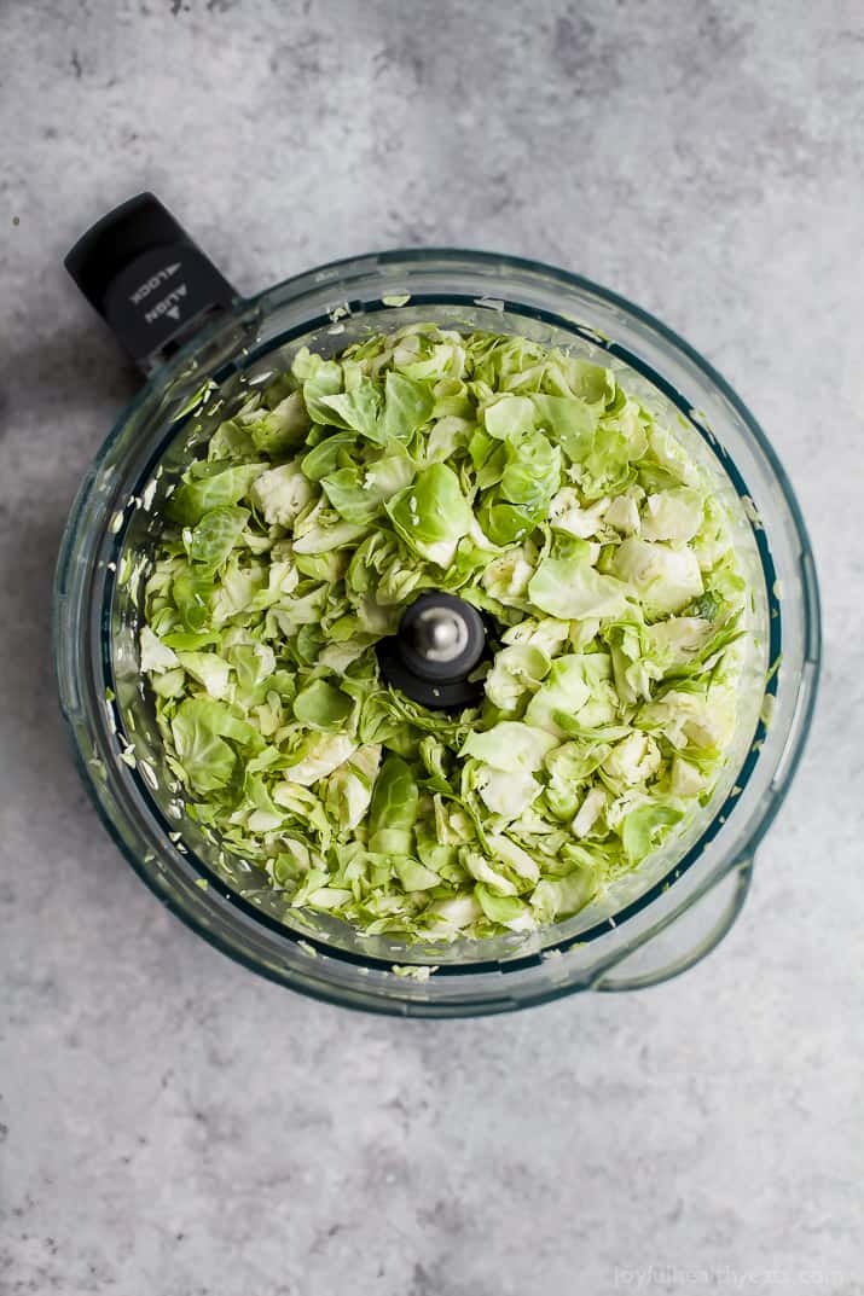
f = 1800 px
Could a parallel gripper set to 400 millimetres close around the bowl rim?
yes
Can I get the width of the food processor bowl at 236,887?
It's about 217 millimetres across.
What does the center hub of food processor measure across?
Around 30 millimetres across.
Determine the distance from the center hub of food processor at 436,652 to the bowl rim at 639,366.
It comes to 115 millimetres.
